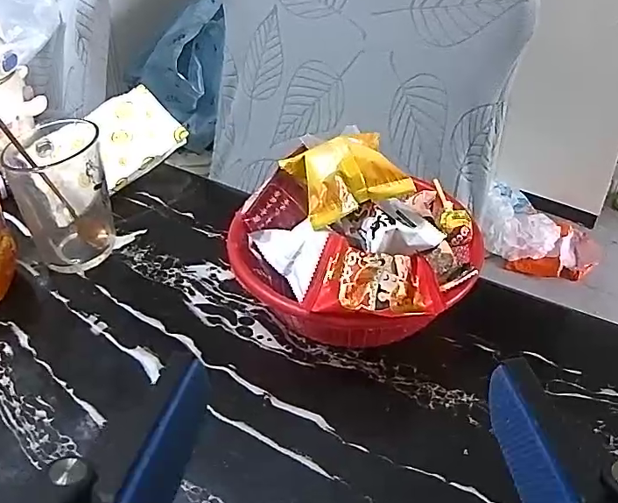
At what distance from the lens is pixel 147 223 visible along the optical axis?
485 mm

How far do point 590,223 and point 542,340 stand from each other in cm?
151.7

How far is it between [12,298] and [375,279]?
309 mm

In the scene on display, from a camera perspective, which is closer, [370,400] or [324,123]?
[370,400]

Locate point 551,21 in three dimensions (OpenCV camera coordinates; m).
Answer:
(0.699, -0.666, 1.348)

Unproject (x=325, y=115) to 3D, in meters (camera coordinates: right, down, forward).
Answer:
(0.020, -0.180, 0.696)

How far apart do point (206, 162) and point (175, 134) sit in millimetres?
1301

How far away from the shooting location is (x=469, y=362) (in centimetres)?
35.6

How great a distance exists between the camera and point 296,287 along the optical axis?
32.9cm

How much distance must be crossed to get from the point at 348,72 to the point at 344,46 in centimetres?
3.5

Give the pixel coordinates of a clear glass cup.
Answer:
(63, 194)

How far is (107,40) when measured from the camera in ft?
2.201

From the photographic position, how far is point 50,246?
410 mm

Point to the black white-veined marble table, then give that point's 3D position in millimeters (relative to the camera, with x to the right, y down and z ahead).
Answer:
(310, 474), at (-1, 130, 294)

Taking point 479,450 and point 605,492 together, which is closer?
point 605,492

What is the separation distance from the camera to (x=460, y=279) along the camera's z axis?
0.328m

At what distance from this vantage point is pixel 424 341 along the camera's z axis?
1.222 feet

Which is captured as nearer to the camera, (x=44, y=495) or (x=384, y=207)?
(x=44, y=495)

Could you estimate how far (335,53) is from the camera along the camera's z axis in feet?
2.205
